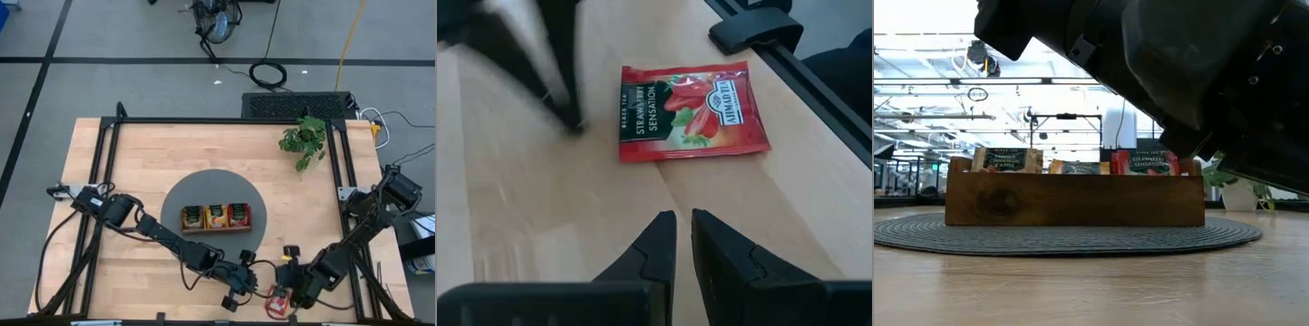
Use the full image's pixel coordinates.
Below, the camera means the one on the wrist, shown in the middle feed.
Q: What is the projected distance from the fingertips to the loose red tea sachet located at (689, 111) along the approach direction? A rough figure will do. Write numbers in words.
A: seven centimetres
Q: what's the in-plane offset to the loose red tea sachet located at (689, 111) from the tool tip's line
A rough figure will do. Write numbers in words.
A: right by one centimetre, up by three centimetres
